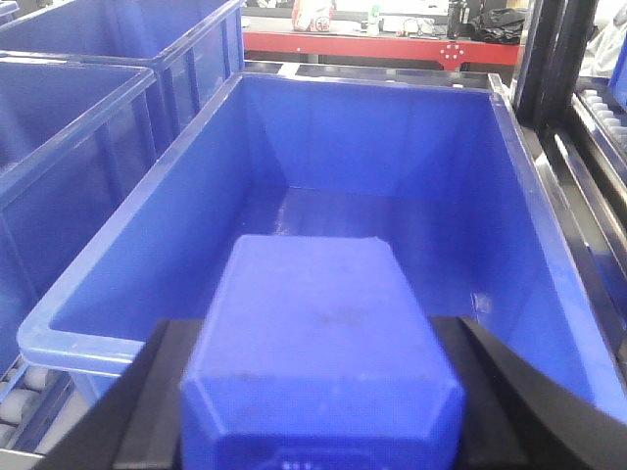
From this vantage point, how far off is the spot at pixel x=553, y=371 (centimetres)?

around 32.1 cm

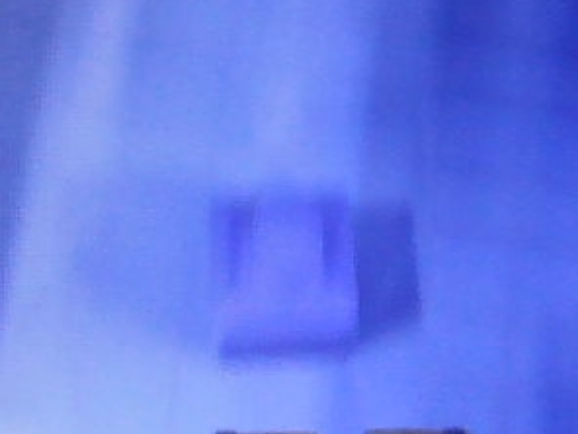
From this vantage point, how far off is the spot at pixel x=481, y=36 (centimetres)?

around 43.1 cm

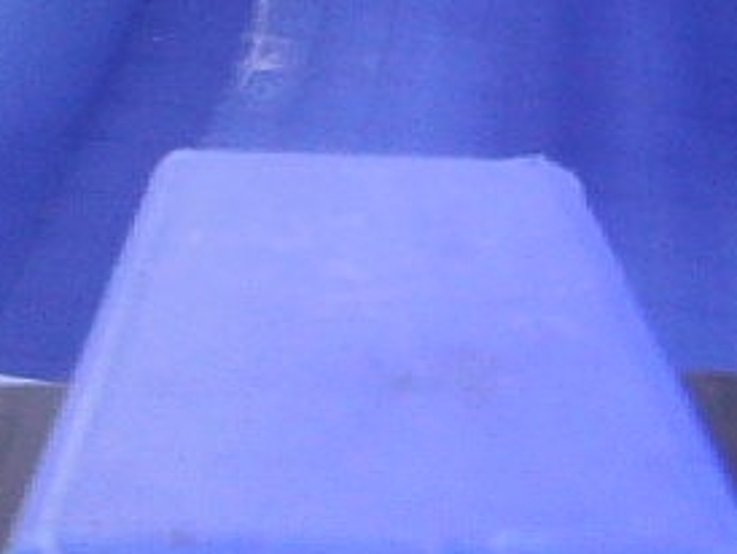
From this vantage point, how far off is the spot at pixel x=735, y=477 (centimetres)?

around 9.7 cm

